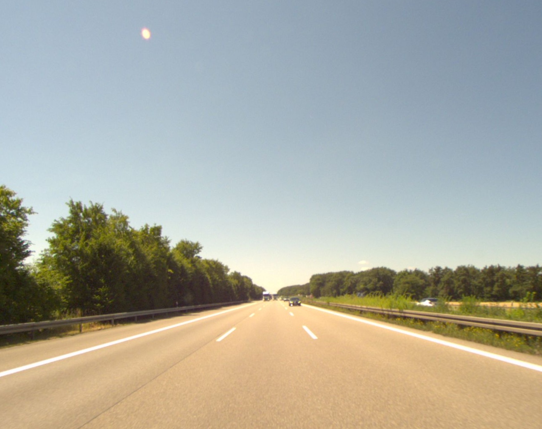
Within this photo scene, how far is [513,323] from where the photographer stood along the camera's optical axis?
35.2 ft

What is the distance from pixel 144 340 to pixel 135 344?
59.1 inches

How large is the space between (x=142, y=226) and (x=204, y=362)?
3136 cm

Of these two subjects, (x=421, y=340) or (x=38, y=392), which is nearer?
(x=38, y=392)

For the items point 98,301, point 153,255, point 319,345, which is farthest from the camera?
point 153,255

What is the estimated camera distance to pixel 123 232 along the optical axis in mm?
34488

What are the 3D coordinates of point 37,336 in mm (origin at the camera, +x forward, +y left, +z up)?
(18148, 11476, -5940)

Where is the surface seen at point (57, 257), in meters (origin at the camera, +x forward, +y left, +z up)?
(25.06, 13.87, -2.82)

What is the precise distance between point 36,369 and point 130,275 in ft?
70.1

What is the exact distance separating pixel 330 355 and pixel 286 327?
946 cm

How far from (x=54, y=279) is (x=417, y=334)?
1944 cm

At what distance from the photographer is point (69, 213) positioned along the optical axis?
2833cm

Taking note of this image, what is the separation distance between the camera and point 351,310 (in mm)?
33113

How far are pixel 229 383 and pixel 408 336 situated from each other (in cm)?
921

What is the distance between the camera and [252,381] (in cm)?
710

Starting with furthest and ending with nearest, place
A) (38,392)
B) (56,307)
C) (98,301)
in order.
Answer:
(98,301) > (56,307) > (38,392)

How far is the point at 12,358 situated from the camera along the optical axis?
11.0m

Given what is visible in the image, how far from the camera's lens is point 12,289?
57.9ft

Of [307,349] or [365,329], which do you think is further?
[365,329]

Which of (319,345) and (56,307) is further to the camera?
(56,307)

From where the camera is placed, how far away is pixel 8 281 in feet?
57.0

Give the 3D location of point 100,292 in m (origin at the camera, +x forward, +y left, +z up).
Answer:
(25.23, 11.36, -5.15)

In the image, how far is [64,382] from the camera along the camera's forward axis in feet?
24.2
